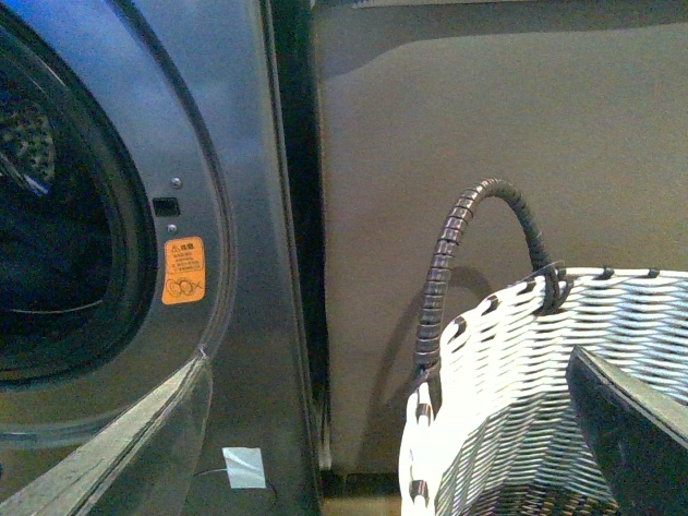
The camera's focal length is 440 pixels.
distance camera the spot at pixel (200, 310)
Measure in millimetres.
In this image, the depth of the spot at pixel (200, 310) is roughly 377 mm.
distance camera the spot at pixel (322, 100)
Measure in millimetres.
In this image, the depth of the spot at pixel (322, 100) is roughly 311 mm.
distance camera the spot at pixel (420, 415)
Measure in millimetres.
In this image, the depth of the spot at pixel (420, 415) is roughly 197 mm.
